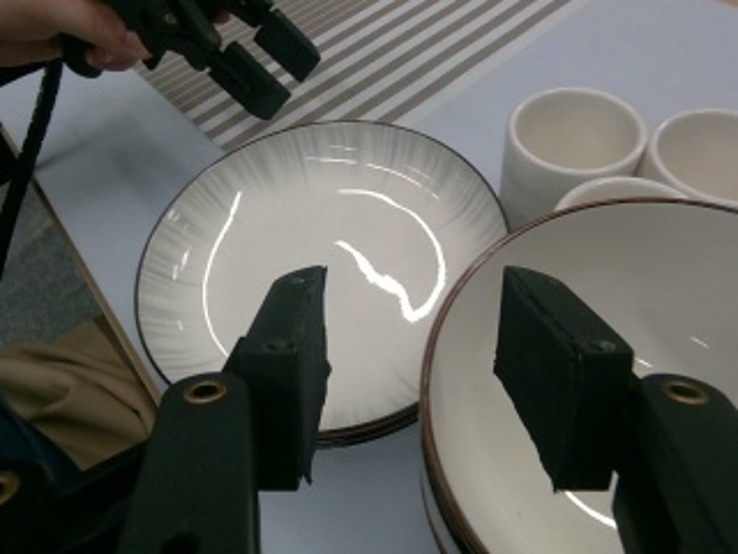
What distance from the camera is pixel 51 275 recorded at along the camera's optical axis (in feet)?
3.94

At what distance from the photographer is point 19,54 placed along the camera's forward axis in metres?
0.31

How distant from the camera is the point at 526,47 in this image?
39.3 centimetres

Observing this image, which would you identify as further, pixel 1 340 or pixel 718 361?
pixel 1 340

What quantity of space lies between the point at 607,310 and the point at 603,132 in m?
0.14

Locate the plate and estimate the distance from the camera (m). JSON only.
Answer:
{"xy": [310, 231], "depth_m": 0.296}

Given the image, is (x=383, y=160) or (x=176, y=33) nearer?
(x=176, y=33)

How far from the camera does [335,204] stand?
11.90 inches

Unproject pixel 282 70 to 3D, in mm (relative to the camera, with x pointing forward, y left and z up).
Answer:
(413, 71, 170)

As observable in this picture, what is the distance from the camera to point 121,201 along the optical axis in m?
0.35

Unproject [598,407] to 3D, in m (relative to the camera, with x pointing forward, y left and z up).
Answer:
(0.071, -0.033, -0.018)

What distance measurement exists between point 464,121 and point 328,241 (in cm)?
14.1

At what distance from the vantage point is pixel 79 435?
0.922 ft

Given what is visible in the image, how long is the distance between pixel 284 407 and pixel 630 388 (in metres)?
0.05

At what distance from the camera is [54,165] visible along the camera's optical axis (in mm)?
384

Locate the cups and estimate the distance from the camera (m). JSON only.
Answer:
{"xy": [580, 139], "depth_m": 0.270}

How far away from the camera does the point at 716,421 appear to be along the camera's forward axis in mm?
62

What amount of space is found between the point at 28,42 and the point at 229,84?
138 millimetres

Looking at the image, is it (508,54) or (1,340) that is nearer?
(508,54)
